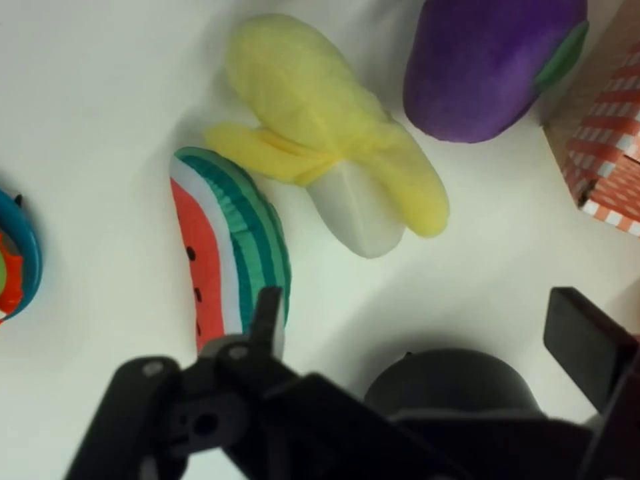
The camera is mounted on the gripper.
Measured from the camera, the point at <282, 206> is 11.0 in away.
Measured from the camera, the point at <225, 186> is 9.5 in away.
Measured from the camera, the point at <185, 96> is 10.0 in away.
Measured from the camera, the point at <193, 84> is 9.9 in away.
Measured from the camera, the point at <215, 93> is 10.0 in away.
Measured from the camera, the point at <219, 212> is 9.4 in away.
